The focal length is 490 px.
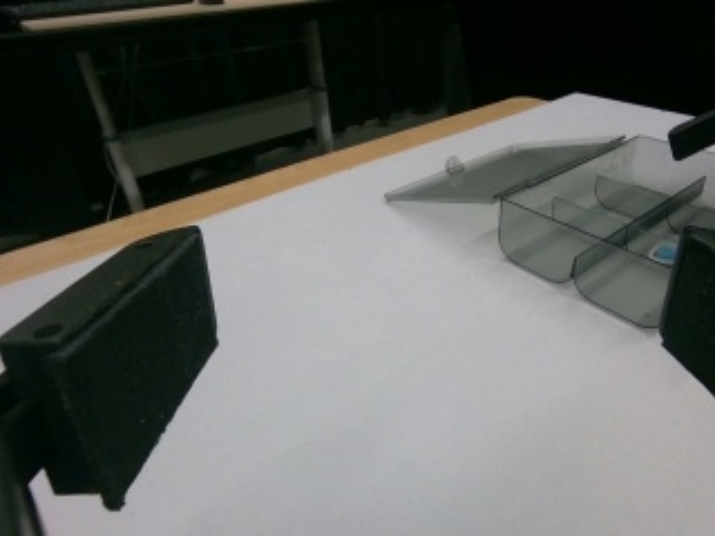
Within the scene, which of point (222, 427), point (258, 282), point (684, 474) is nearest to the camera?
point (684, 474)

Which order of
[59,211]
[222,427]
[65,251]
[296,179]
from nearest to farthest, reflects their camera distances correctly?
[222,427] < [65,251] < [296,179] < [59,211]

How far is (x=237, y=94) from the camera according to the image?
83.69 inches

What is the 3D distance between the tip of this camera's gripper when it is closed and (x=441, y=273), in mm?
223

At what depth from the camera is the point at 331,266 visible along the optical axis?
0.351 metres

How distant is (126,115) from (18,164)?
41.4cm

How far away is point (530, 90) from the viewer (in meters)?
1.045

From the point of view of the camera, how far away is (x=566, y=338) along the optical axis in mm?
264

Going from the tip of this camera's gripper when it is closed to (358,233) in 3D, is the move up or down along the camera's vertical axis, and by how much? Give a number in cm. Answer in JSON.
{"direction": "up", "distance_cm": 3.0}

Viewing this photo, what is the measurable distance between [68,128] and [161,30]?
0.921m

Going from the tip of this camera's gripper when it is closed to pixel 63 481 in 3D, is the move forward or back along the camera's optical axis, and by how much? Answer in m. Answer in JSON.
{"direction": "back", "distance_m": 0.042}

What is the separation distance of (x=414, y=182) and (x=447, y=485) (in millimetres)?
309

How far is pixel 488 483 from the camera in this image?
198 mm

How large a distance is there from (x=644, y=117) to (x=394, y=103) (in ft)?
7.696

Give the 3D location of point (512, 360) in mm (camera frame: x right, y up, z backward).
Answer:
(84, -50, -255)

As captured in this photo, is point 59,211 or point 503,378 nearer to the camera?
point 503,378

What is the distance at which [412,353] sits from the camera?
268 millimetres

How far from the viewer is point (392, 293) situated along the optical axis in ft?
1.042

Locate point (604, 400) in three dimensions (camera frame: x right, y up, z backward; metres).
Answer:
(0.120, -0.065, -0.225)

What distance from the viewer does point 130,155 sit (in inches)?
69.44

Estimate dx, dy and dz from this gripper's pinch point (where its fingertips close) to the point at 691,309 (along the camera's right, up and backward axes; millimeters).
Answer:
(38, -5, 31)

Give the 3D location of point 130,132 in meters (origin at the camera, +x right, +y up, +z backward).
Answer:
(-0.794, 0.478, -1.786)

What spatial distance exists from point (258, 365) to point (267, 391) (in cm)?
2.2

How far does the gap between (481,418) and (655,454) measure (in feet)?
0.250

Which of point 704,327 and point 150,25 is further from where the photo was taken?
point 150,25

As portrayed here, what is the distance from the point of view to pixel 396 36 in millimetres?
2606

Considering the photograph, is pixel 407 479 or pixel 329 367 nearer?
pixel 407 479
